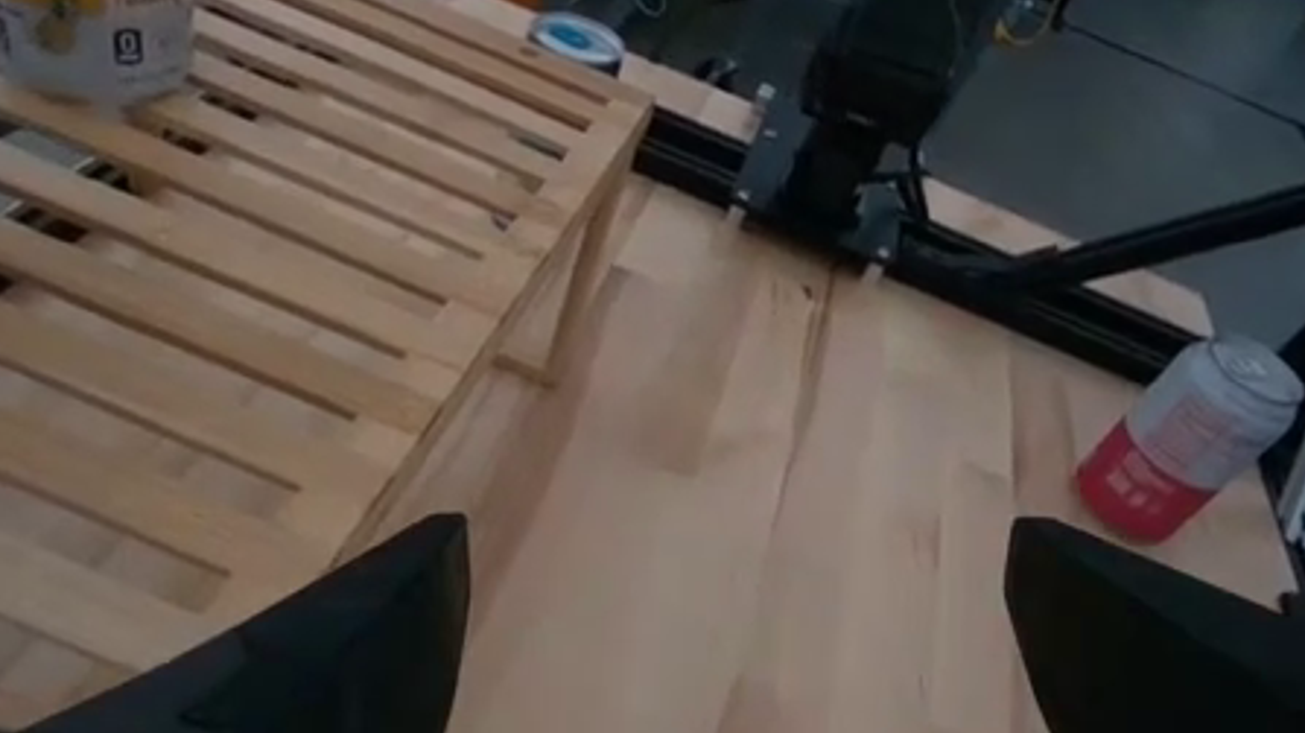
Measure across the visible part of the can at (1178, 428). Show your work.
Real size ≈ 6.3 cm
Edges: (1142, 395), (1232, 478)
Apparent size = √((1232 − 1142)² + (478 − 395)²) = 122 px
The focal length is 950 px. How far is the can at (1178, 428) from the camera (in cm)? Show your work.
Depth = focal length × real size ÷ apparent size = 950 × 6.3 ÷ 122 = 49.1 cm
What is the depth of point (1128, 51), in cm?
434.7
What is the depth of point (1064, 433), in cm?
62.2
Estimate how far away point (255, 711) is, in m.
0.061
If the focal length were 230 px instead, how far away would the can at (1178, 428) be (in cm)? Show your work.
Depth = focal length × real size ÷ apparent size = 230 × 6.3 ÷ 122 = 11.9 cm
